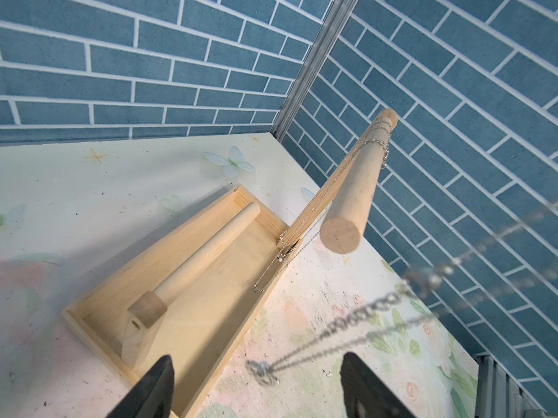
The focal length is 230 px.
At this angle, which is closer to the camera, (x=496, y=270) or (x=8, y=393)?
(x=8, y=393)

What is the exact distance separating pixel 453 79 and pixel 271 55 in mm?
353

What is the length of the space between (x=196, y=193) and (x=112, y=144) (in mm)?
158

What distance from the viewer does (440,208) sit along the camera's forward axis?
0.533 metres

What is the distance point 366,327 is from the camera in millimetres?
413

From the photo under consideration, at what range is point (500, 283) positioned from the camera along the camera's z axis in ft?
1.644

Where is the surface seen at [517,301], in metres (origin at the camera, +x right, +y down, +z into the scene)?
(0.461, 0.169, 0.492)

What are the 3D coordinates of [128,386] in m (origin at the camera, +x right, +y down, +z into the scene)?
(-0.149, 0.163, 0.208)

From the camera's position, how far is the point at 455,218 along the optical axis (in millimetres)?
522

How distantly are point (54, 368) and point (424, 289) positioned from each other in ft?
2.258

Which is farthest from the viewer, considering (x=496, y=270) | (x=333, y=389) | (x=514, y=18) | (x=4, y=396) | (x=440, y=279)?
(x=440, y=279)

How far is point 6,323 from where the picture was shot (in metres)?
0.190

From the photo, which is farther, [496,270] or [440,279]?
[440,279]

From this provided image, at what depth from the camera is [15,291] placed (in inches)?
8.13

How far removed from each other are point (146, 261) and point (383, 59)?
0.585 metres

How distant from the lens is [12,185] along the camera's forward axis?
263 mm

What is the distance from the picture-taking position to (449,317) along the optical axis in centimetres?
57.2
